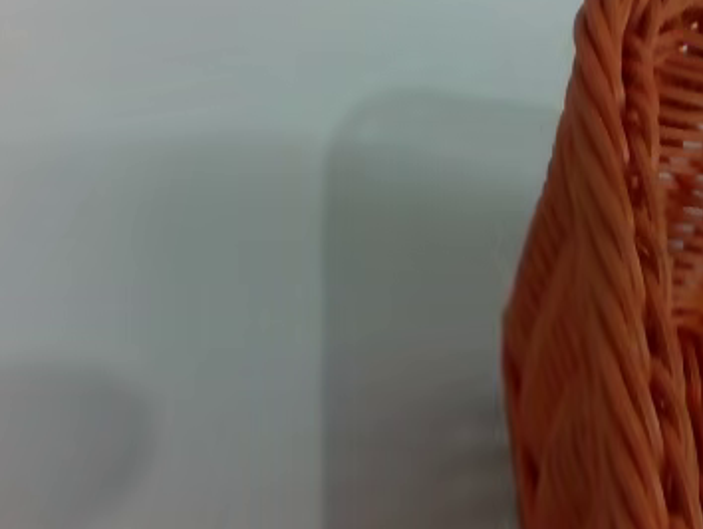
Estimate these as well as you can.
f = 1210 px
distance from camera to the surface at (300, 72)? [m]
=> 0.358 m
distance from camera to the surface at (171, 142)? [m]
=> 0.334 m
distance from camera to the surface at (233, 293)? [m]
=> 0.318 m
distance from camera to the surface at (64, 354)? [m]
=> 0.297 m
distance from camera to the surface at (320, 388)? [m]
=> 0.312 m
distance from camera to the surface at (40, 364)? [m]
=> 0.294 m
